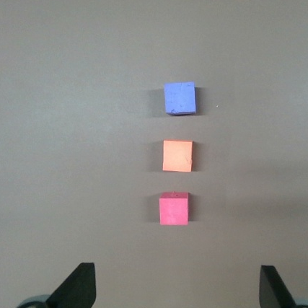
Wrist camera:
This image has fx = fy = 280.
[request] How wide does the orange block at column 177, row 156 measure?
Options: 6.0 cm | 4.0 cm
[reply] 6.0 cm
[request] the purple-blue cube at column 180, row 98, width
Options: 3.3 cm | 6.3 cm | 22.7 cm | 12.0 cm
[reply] 6.3 cm
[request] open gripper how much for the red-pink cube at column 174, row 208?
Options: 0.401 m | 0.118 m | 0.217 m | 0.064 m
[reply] 0.064 m
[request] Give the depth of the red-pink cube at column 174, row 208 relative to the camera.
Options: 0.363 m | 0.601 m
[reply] 0.601 m
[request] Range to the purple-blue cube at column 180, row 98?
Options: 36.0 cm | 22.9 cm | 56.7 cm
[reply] 56.7 cm
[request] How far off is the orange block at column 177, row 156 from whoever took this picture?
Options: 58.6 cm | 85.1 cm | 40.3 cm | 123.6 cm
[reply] 58.6 cm
